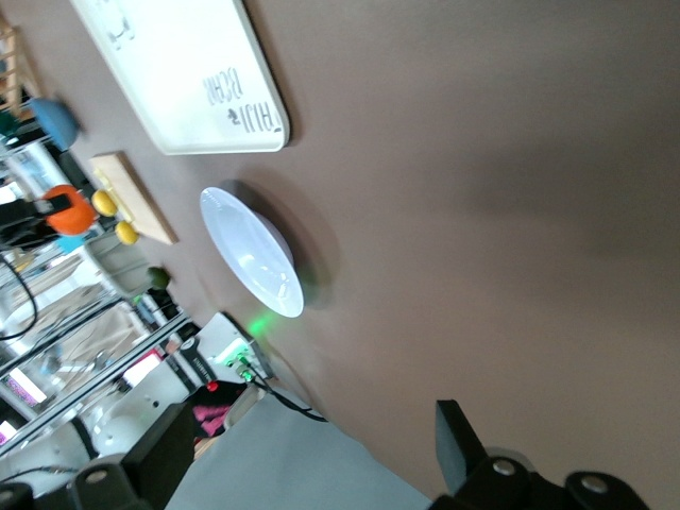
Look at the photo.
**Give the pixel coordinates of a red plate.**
Not in this picture

**Along the viewing direction, how far away is the spot at pixel column 453, row 49? No need to be exact.**
~9 inches

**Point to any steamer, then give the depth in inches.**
Not found

**Let me check the distance from the spot at pixel column 536, row 109 to the spot at pixel column 105, row 109. No need to be exact.**
~33 inches

